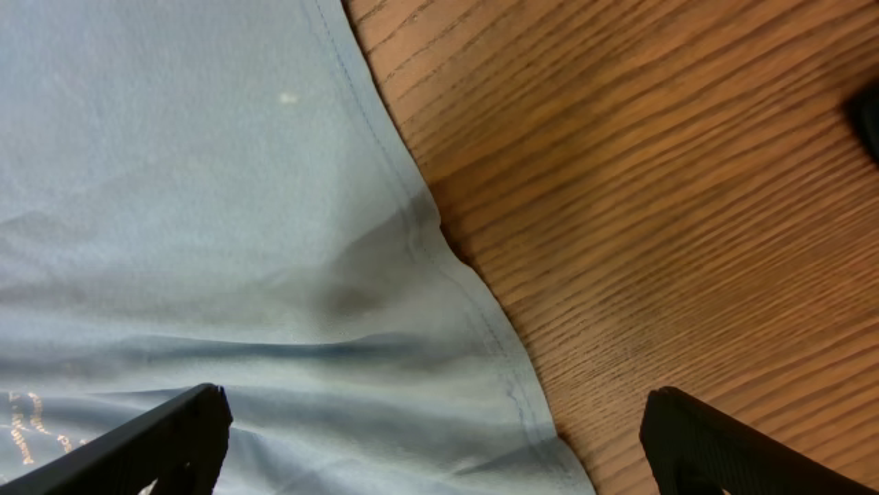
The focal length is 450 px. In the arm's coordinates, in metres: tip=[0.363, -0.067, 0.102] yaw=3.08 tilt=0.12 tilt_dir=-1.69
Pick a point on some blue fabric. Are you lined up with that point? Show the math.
Blue fabric: at (227, 256)
Going straight down, the gripper lands at: (435, 249)
Gap right in the picture: about -0.096 m
Gap up in the picture: about -0.005 m
Picture right, in the arm's axes = (cos(yaw), sin(yaw)) = (cos(3.08), sin(3.08)) = (-0.998, 0.062)
Picture up, in the arm's axes = (-sin(yaw), cos(yaw)) = (-0.062, -0.998)
Move = gap right * picture right + gap up * picture up = -0.096 * (-0.998, 0.062) + (-0.005) * (-0.062, -0.998) = (0.096, -0.001) m
Goal = tip + move = (0.363, -0.067) + (0.096, -0.001) = (0.459, -0.068) m
Length of the move = sqrt(0.096^2 + (-0.001)^2) = 0.096 m
Lined up (within 0.02 m)? 0.096 >= 0.02, so no
